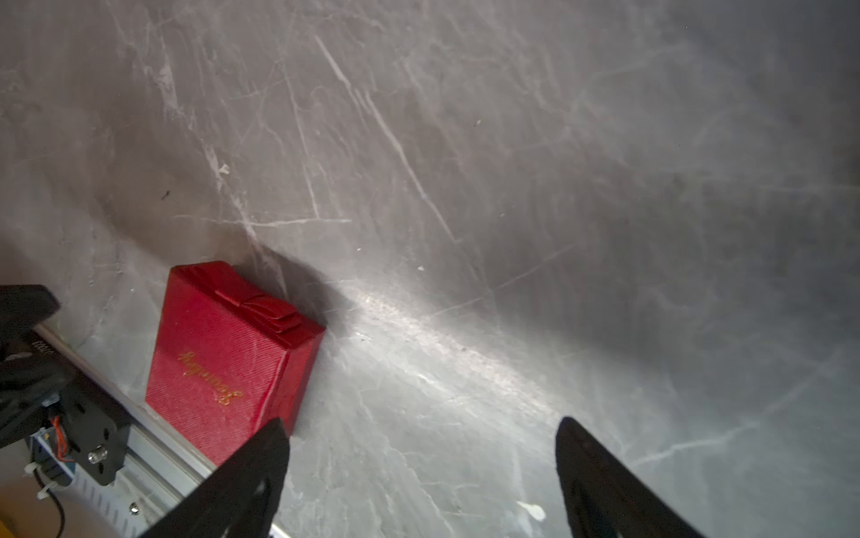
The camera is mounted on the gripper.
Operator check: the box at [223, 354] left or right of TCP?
Going by the photo, left.
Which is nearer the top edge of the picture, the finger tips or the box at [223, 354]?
The box at [223, 354] is nearer the top of the picture than the finger tips.
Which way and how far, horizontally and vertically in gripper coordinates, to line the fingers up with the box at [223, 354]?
It's 103 mm left and 21 mm down in the gripper's frame.
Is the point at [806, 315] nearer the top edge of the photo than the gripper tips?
Yes.
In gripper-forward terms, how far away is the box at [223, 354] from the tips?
56 mm forward.
